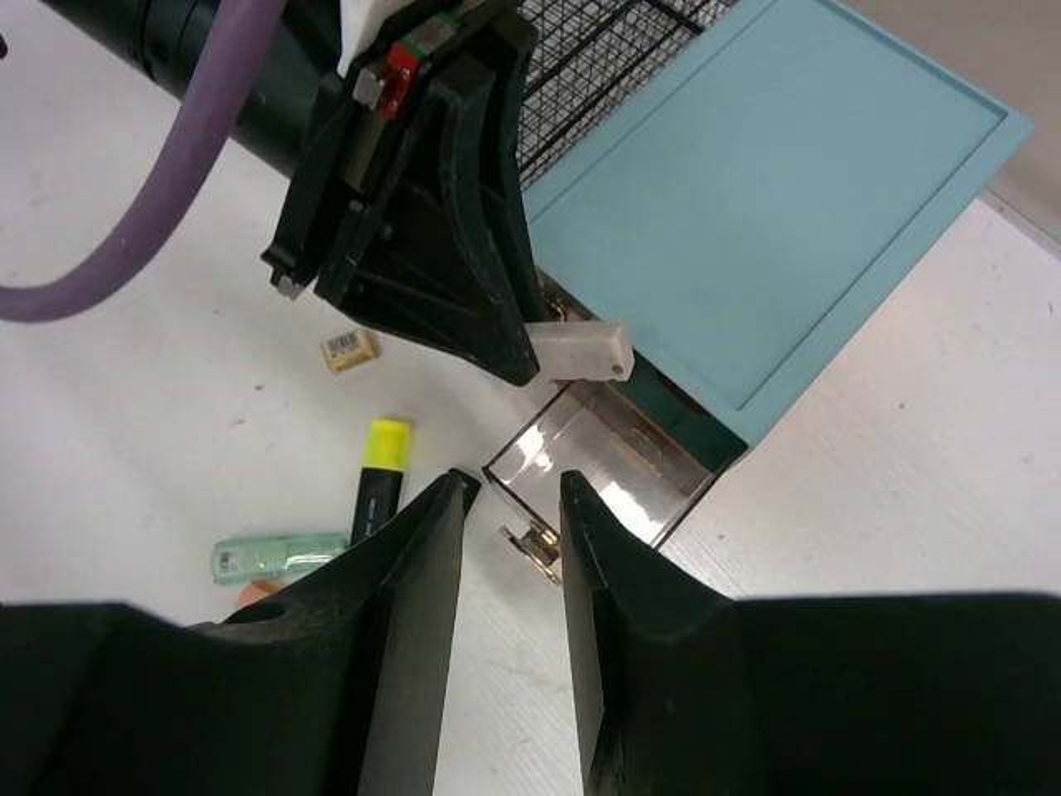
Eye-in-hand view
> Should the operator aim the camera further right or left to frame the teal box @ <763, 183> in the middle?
Right
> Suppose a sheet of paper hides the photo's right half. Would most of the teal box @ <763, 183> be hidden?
Yes
